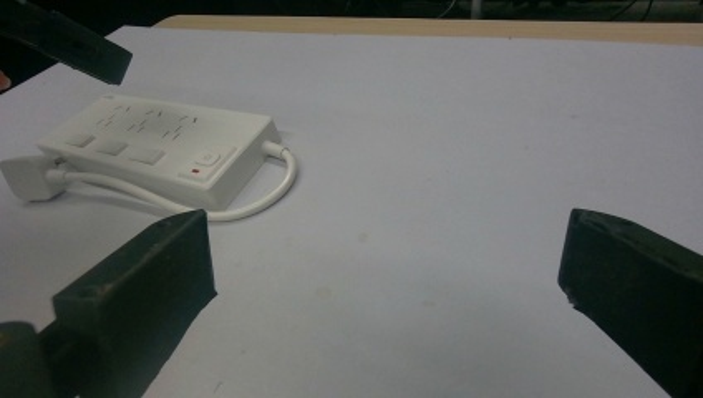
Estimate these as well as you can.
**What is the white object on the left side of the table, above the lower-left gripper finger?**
A power strip

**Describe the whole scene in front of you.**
A white power strip with its cord and plug rests on the left side of a pale tabletop, while the rest of the surface is mostly empty. Dark gripper fingers reach in from the lower left and right, and another dark piece shows at the upper left. Beyond the table's light wooden edge, the background is dark.

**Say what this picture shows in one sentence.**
It shows a white power strip lying on a pale table, with dark gripper fingers at the edges of the view.

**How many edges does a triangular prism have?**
Nine

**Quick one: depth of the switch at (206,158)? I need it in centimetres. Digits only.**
26.5

